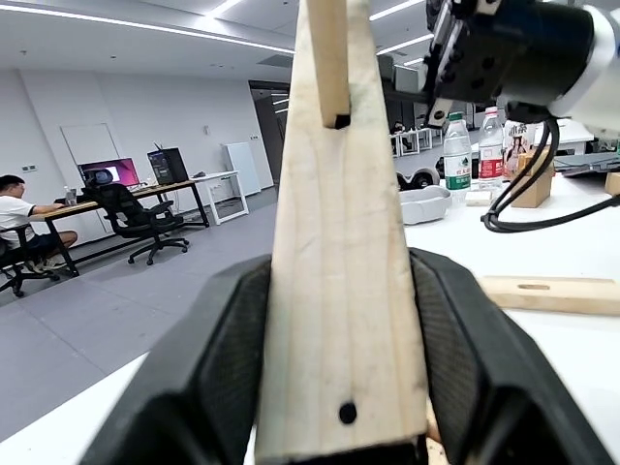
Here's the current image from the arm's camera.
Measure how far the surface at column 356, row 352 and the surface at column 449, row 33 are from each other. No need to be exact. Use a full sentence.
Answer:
The segment joining the surface at column 356, row 352 and the surface at column 449, row 33 has a length of 181 mm.
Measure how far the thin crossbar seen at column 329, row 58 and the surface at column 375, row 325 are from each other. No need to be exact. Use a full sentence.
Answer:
The segment joining the thin crossbar seen at column 329, row 58 and the surface at column 375, row 325 has a length of 80 mm.
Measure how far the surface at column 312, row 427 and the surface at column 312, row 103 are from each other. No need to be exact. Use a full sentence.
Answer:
The segment joining the surface at column 312, row 427 and the surface at column 312, row 103 has a length of 102 mm.
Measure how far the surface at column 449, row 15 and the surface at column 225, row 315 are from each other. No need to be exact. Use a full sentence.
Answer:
The segment joining the surface at column 449, row 15 and the surface at column 225, row 315 has a length of 192 mm.
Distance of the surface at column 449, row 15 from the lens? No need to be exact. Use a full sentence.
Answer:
The photo places the surface at column 449, row 15 at a depth of 158 mm.
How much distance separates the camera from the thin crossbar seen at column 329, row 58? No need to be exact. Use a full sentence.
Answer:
The thin crossbar seen at column 329, row 58 has a depth from the camera of 89 mm.
